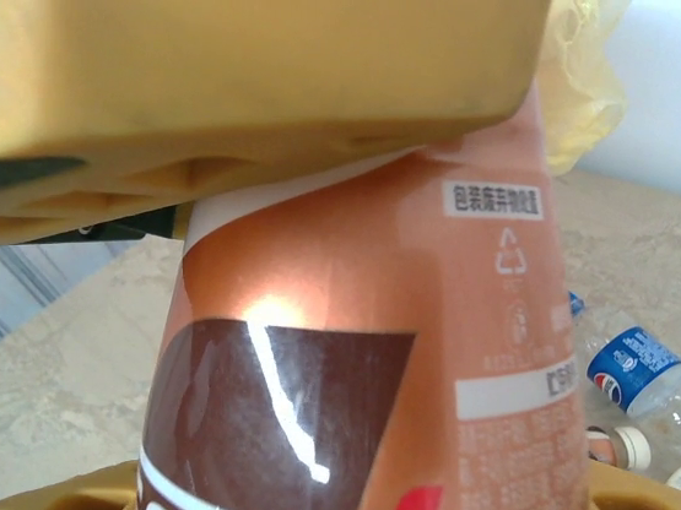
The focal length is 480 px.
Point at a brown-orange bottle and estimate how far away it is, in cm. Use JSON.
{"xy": [366, 416], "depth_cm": 4.8}
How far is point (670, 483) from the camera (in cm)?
32.1
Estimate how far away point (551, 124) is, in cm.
23.7
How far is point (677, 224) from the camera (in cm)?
52.4
